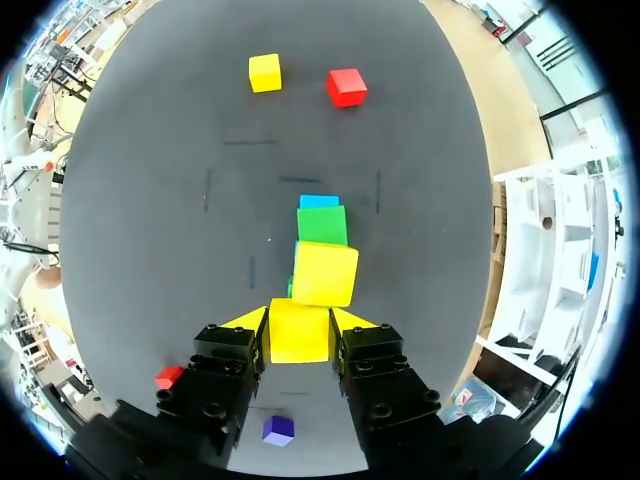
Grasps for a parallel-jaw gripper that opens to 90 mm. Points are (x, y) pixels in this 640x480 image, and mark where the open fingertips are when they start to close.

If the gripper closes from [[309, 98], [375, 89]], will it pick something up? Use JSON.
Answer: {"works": true}

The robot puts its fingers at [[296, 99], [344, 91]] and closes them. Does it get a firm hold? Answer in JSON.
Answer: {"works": false, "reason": "finger_hits_object"}

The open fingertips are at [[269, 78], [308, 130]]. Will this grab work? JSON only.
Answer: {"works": false, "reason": "finger_hits_object"}

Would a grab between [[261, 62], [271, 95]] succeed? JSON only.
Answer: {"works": true}

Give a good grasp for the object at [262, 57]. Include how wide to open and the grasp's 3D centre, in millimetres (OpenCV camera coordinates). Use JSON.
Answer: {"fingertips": [[242, 81], [290, 75]], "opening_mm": 52, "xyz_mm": [-43, -166, 178]}

